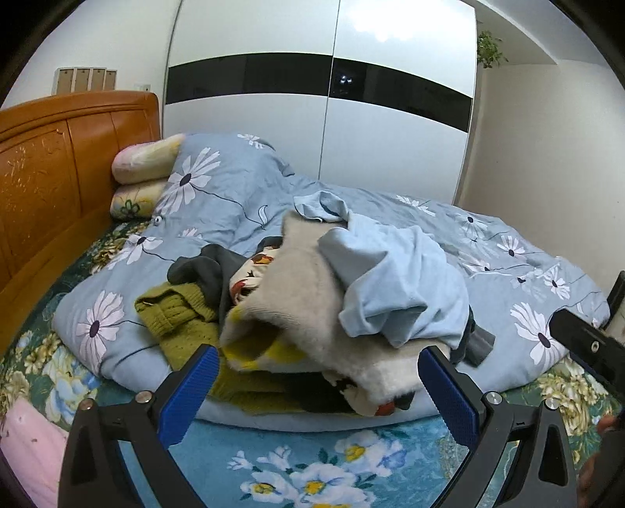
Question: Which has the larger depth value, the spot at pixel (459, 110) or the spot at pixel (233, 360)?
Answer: The spot at pixel (459, 110)

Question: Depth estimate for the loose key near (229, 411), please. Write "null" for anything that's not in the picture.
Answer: null

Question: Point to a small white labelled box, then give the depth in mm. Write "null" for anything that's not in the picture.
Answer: null

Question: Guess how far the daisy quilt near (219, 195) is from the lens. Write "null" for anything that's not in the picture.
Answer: 616 millimetres

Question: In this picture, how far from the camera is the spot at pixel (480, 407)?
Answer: 60 millimetres

